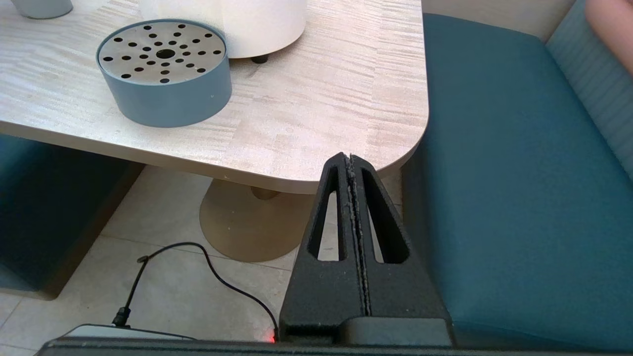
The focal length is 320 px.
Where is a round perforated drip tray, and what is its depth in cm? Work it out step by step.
Location: (163, 52)
Edges: (98, 58), (225, 48)
Span in the image = √((225 - 98)² + (58 - 48)²) = 127 px
Physical span ≈ 11.7 cm
Distance = focal length × physical span / span in the image = 320 × 11.7 / 127 = 29.5 cm
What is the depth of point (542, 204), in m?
0.672
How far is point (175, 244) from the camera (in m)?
0.973
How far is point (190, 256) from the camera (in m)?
0.956
